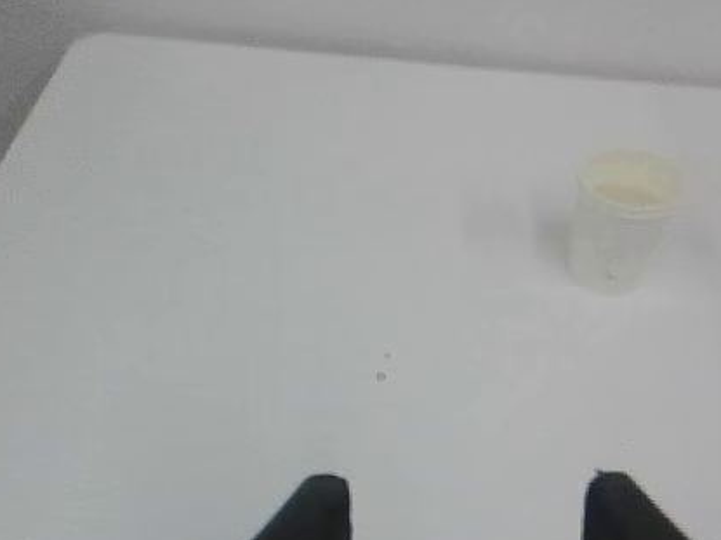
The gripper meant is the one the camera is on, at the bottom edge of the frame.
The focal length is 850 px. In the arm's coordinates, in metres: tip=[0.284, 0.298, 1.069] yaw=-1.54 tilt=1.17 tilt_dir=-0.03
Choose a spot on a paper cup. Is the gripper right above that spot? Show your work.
Paper cup: pixel (624, 224)
Spot straight below the gripper: below the picture
Error right in the picture: about 0.113 m
Error up in the picture: about 0.306 m
Picture right, in the arm's axes = (cos(yaw), sin(yaw)) = (cos(-1.54), sin(-1.54)) = (0.031, -1.000)
Picture up, in the arm's axes = (-sin(yaw), cos(yaw)) = (1.000, 0.031)
Move = error right * picture right + error up * picture up = 0.113 * (0.031, -1.000) + 0.306 * (1.000, 0.031) = (0.310, -0.104) m
Target = tip + move = (0.284, 0.298) + (0.310, -0.104) = (0.594, 0.194) m
Distance to move = sqrt(0.310^2 + (-0.104)^2) = 0.327 m
Lined up (within 0.02 m)? 0.327 >= 0.02, so no
